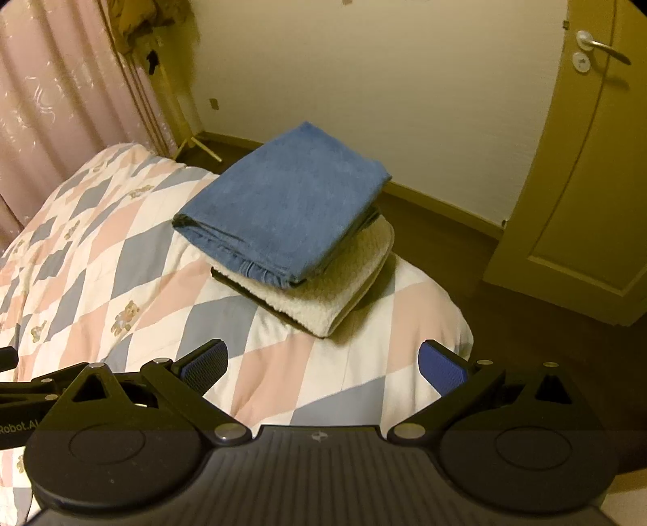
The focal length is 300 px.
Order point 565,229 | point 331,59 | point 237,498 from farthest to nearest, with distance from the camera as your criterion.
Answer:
point 331,59, point 565,229, point 237,498

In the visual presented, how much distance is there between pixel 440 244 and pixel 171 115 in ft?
6.275

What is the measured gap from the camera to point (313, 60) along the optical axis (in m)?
1.149

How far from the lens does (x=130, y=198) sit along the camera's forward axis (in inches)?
26.07

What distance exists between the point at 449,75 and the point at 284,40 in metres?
0.798

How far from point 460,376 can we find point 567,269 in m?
1.197

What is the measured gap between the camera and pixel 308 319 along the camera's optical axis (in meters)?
0.399

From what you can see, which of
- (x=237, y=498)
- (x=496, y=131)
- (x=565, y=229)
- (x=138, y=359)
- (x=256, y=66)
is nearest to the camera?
(x=237, y=498)

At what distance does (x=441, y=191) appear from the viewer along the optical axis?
1340 millimetres

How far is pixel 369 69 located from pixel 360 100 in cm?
17.1

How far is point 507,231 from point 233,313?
0.951m

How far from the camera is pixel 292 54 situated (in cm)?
116.8

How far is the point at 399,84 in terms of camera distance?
3.411 feet

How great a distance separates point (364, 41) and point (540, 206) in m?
0.928

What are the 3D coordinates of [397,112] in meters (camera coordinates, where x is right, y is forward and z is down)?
(0.327, 1.158, -0.717)

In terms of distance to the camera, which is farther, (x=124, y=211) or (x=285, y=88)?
(x=285, y=88)

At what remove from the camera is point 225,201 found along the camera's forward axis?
0.397 meters

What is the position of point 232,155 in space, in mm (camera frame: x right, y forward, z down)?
(-615, 1884, -820)

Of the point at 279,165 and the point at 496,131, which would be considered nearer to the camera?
the point at 279,165

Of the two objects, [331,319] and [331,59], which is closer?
[331,319]

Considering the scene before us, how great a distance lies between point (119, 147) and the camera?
980 mm

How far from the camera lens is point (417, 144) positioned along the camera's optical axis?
4.038 ft

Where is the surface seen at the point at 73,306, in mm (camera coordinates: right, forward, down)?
(-611, 550, 74)
